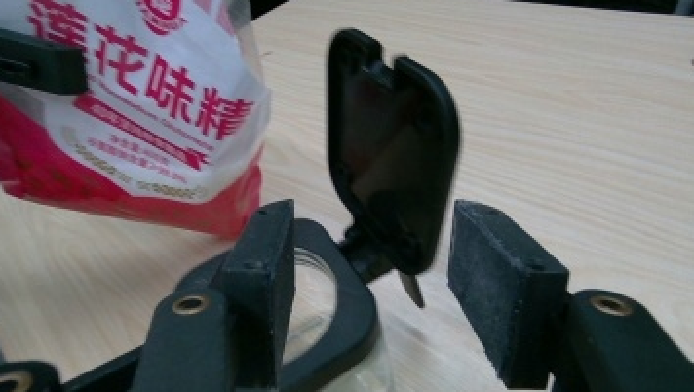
Looking at the raised lid at (392, 168) and the spot at pixel (16, 61), the camera sits closer to the raised lid at (392, 168).
From the lens, the spot at pixel (422, 125) is about 12.2 cm away.
Along the camera's viewing axis, the spot at pixel (0, 219) is 37.9 cm out.
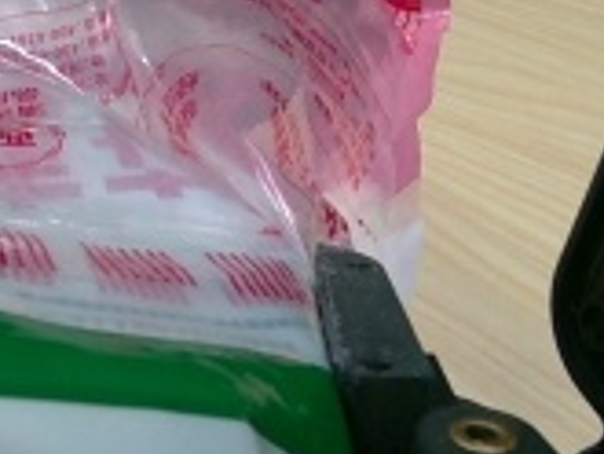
Looking at the spot at pixel (474, 217) and the spot at pixel (591, 199), the camera sits closer to the spot at pixel (591, 199).
From the lens, the spot at pixel (488, 217) is about 32.3 cm away.
Along the camera's viewing axis, the spot at pixel (561, 382) is 26.1 cm out.
